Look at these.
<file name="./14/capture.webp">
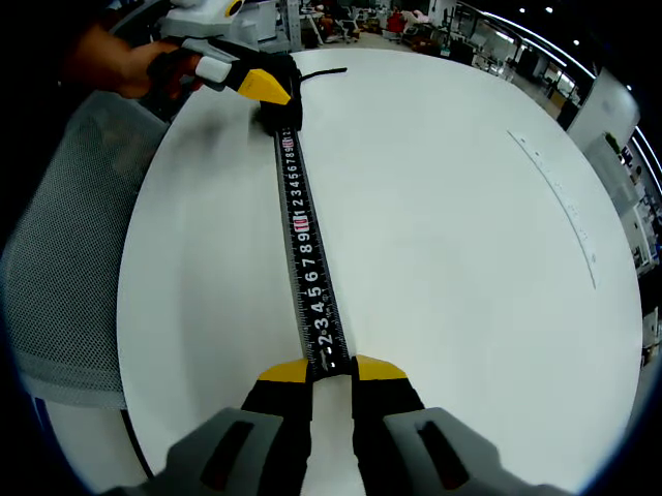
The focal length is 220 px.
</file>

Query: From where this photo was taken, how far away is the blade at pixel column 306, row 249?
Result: Close to 14.0 centimeters.
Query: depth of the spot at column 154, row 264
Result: Estimated at 15.2 centimeters.
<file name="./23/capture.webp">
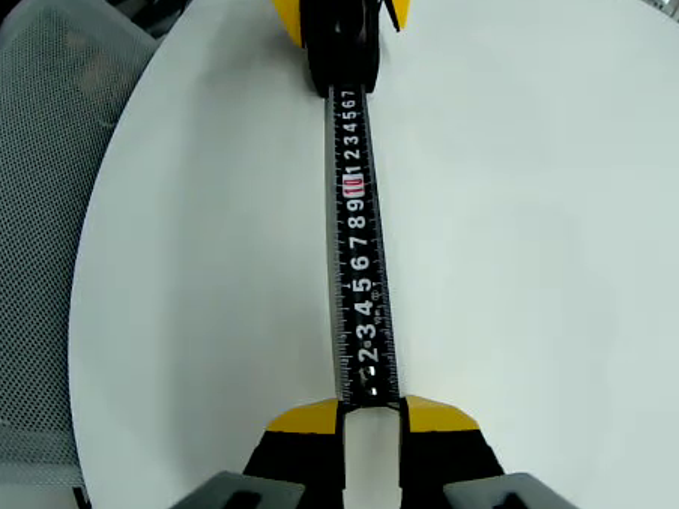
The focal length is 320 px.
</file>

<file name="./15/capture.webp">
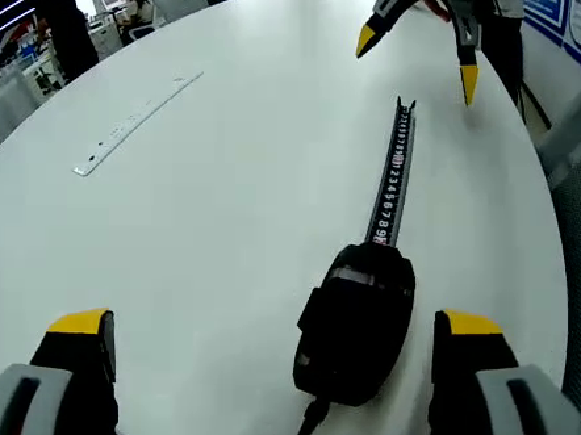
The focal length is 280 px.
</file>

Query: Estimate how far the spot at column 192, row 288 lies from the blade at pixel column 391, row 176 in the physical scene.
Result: Best guess: 19.7 centimeters.
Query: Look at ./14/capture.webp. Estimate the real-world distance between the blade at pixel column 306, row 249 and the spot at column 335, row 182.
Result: approx 7.3 centimeters
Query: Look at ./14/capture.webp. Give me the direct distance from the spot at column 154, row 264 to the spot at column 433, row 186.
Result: Estimated: 26.7 centimeters.
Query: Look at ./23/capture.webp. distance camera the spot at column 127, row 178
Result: Roughly 19.5 centimeters from the viewpoint.
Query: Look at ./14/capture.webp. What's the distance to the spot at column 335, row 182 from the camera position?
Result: Depth: 18.0 centimeters.
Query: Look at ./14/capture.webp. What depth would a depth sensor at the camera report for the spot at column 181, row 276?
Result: 14.8 centimeters, roughly.
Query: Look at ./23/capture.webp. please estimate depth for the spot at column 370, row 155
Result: Depth: 16.1 centimeters.
